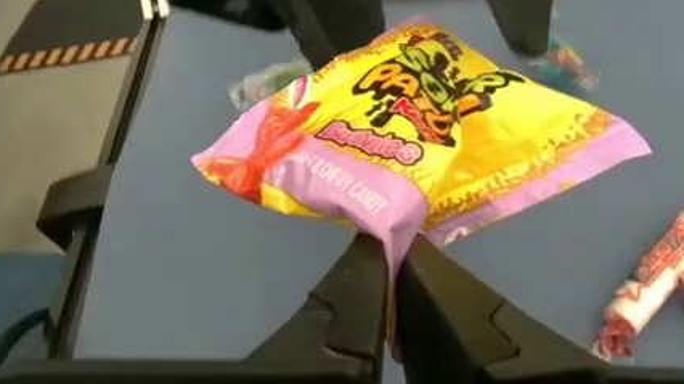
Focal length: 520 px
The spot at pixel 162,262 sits 0.232 metres from the camera.
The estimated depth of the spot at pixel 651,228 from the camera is 0.202 metres.
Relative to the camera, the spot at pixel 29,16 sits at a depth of 1.944 metres.
